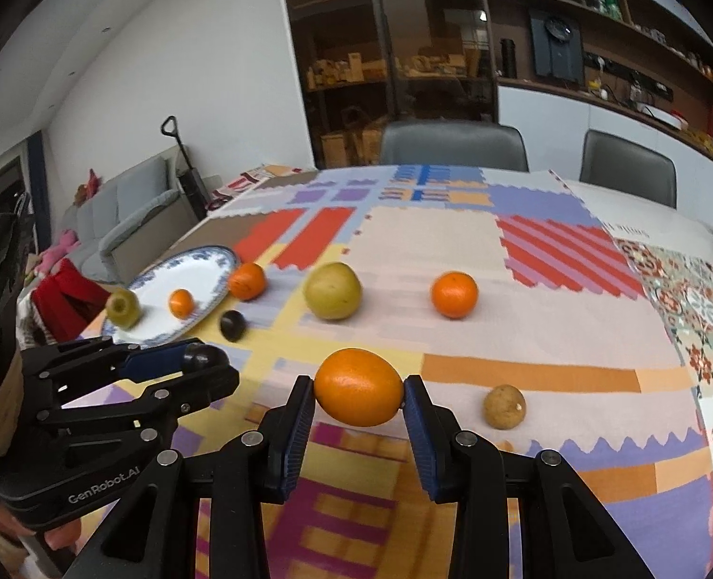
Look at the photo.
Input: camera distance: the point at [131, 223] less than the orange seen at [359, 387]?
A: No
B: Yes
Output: A
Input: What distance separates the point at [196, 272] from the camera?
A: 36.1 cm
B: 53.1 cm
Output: A
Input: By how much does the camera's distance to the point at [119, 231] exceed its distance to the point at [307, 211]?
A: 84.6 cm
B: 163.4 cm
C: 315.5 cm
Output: A
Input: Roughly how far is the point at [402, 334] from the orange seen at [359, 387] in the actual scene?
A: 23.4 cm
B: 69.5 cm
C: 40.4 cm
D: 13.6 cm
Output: D
